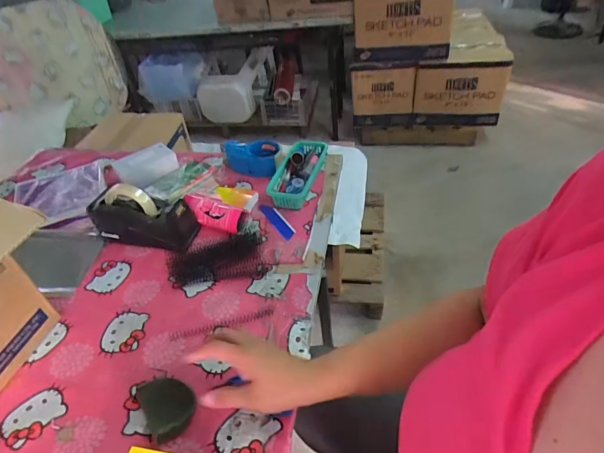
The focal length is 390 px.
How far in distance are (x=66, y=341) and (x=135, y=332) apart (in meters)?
0.116

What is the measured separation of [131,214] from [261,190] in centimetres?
28.8

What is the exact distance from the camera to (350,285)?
4.776ft

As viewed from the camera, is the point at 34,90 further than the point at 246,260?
Yes

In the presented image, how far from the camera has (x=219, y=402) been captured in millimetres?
429

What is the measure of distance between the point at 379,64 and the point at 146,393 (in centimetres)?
193.6

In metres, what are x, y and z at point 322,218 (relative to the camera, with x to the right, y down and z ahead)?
(0.043, -0.017, 0.838)

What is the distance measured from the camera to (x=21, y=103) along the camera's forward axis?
5.813 ft

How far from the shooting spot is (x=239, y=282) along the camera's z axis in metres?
0.724

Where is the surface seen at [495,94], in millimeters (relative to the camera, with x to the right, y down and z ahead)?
(1074, -732, 2174)

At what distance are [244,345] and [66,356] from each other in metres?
0.368

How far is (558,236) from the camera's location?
0.797 feet

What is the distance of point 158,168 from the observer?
37.25 inches

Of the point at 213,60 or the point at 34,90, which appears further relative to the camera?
the point at 213,60

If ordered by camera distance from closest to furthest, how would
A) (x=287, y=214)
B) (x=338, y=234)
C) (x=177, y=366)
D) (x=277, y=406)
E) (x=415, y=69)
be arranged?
(x=277, y=406)
(x=177, y=366)
(x=287, y=214)
(x=338, y=234)
(x=415, y=69)

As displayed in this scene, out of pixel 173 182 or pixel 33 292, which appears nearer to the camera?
pixel 33 292

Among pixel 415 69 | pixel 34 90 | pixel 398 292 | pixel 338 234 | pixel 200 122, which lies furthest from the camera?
pixel 200 122

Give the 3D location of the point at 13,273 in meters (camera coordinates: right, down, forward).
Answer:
(-0.433, 0.071, 0.588)

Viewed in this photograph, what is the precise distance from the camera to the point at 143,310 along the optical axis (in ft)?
2.269

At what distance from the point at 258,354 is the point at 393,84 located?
1925mm

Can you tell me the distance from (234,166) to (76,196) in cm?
37.5

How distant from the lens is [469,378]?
0.868ft

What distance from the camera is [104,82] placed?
2.013m
